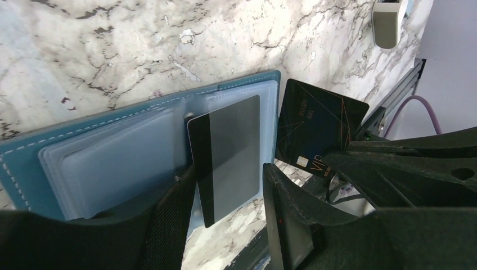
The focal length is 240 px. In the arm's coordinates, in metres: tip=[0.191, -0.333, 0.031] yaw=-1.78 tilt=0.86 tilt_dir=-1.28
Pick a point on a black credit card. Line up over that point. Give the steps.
Black credit card: at (322, 115)
Where the gripper would land: (219, 162)
Error right in the image ≈ 0.073 m
Error up in the image ≈ 0.018 m
Image right, in the arm's axes = (cos(yaw), sin(yaw)) = (cos(-1.78), sin(-1.78)) = (-0.208, -0.978)
Image up, in the arm's axes = (-sin(yaw), cos(yaw)) = (0.978, -0.208)
Move = error right · image right + error up · image up = 0.073 · (-0.208, -0.978) + 0.018 · (0.978, -0.208) = (0.002, -0.075) m
Target = tip + move = (0.191, -0.333) + (0.002, -0.075) = (0.193, -0.408) m
Length of the move = √(0.002² + (-0.075)²) = 0.075 m
Already lined up (within 0.02 m)? 0.075 ≥ 0.02, so no
